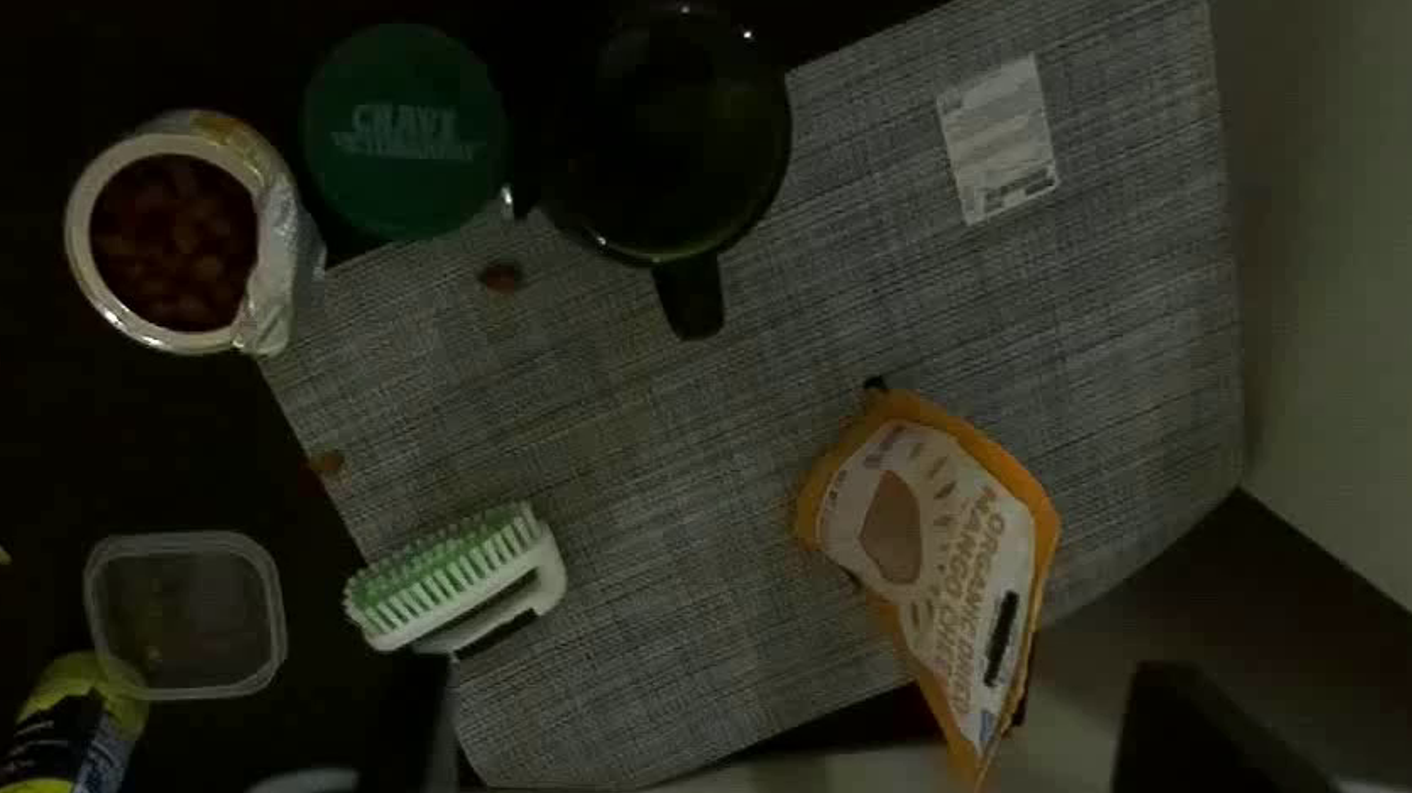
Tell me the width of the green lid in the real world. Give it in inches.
3.3 inches
